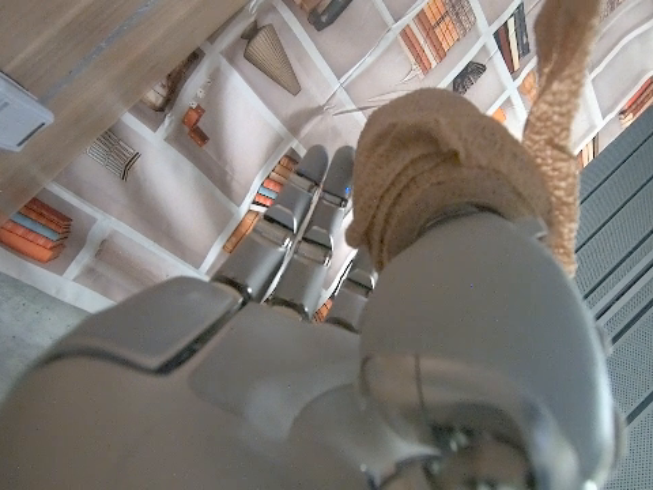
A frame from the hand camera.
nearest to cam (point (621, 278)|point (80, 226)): point (80, 226)
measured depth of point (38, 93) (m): 0.35
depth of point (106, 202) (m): 0.66
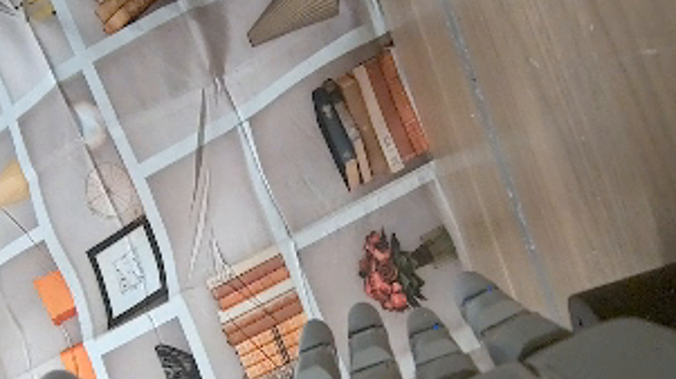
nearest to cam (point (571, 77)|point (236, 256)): point (571, 77)
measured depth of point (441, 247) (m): 0.60
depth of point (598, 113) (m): 0.20
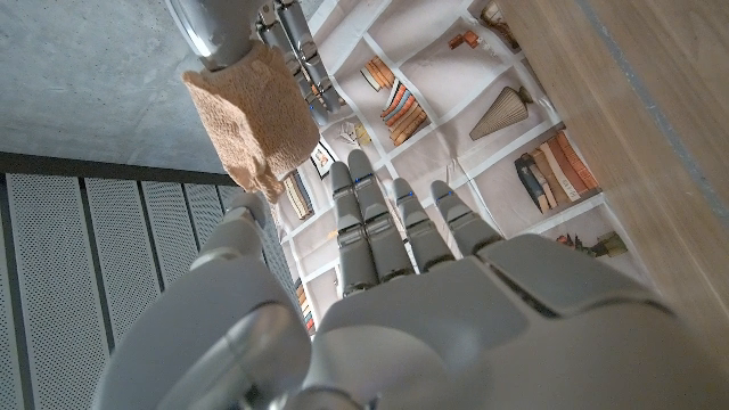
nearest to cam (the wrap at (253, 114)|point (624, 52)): wrap at (253, 114)
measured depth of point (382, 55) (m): 0.74
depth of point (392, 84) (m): 0.72
